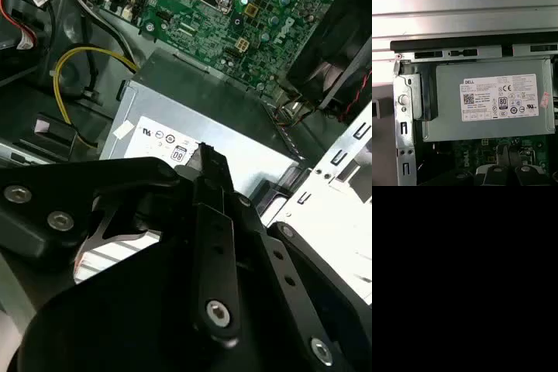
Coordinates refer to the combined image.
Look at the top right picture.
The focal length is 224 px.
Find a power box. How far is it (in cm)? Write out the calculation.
Location: (491, 97)
Endpoints: (438, 102), (551, 95)
Size in the image = √((551 - 438)² + (102 - 95)²) = 113 px
Actual size ≈ 11.4 cm
Distance = focal length × actual size / size in the image = 224 × 11.4 / 113 = 22.6 cm
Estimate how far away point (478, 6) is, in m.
0.384
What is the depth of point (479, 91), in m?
0.224
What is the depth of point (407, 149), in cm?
20.8
